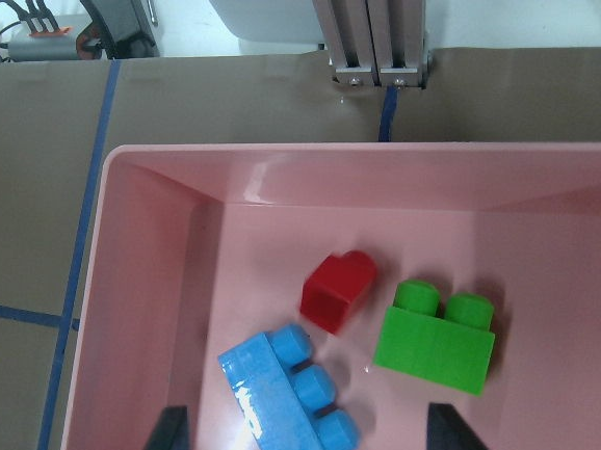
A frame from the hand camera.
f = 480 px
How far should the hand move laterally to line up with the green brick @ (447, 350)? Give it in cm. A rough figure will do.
Approximately 9 cm right.
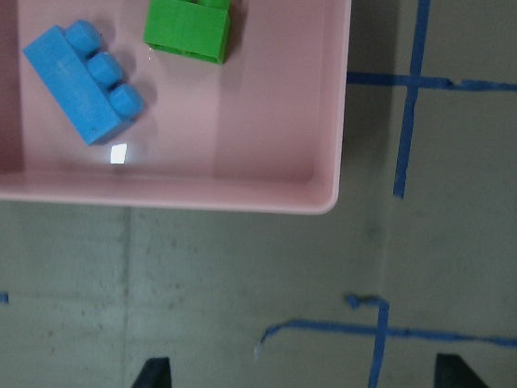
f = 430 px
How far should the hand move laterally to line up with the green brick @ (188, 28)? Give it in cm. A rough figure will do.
Approximately 8 cm left.
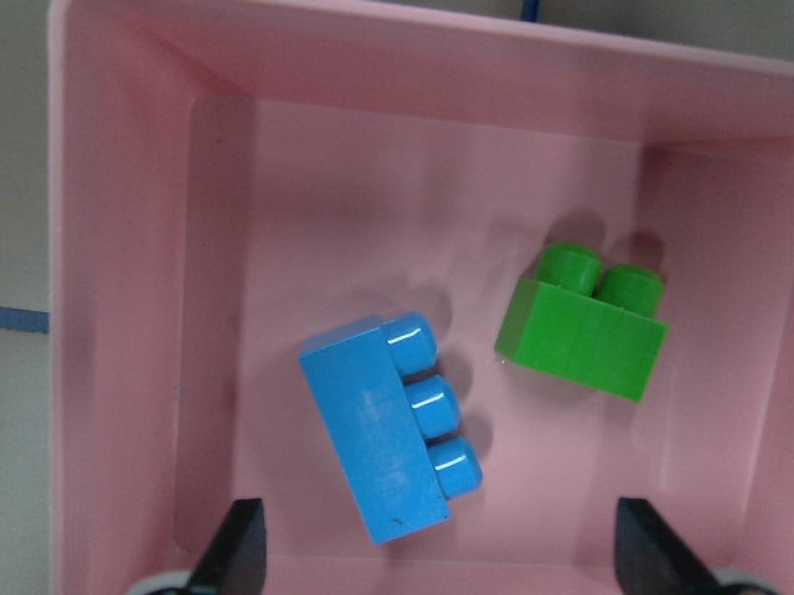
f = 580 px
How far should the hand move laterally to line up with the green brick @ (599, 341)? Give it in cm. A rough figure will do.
Approximately 8 cm right.
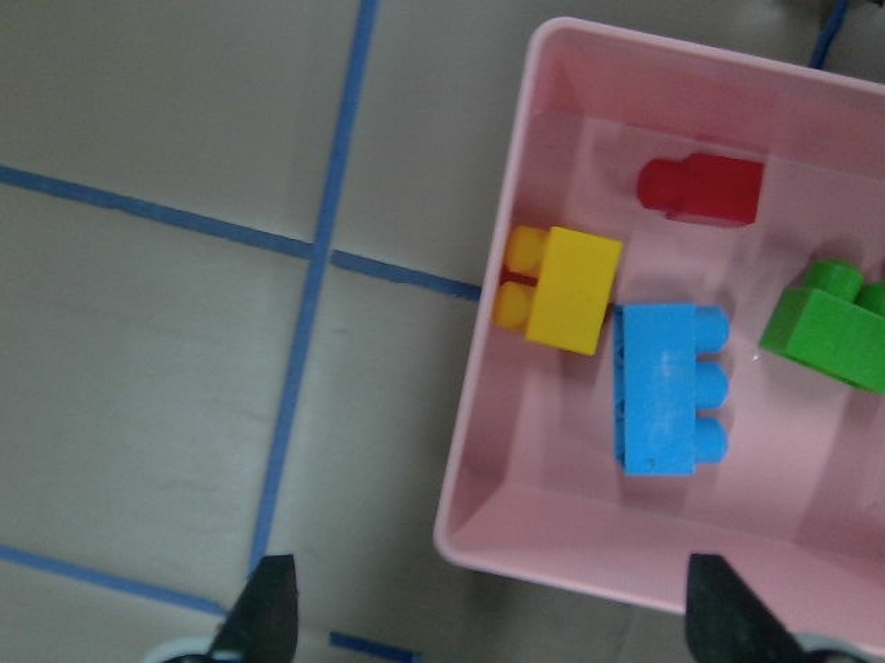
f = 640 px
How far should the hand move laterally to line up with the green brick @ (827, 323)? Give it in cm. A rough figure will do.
Approximately 19 cm right.
